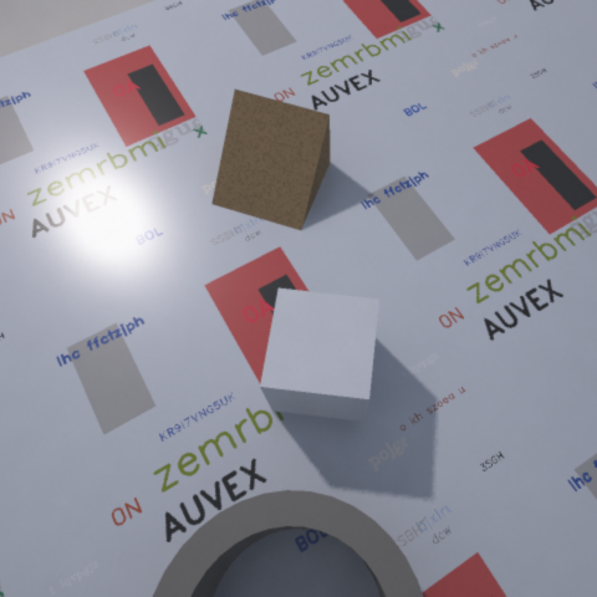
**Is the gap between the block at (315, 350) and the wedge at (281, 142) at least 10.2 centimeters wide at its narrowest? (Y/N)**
N

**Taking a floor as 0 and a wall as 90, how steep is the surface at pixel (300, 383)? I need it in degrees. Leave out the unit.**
1

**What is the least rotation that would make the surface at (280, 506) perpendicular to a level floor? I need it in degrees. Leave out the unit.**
90

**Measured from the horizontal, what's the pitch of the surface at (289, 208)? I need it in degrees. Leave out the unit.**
38

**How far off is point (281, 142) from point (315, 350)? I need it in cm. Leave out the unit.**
13.3

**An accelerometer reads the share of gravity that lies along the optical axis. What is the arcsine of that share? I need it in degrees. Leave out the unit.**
65

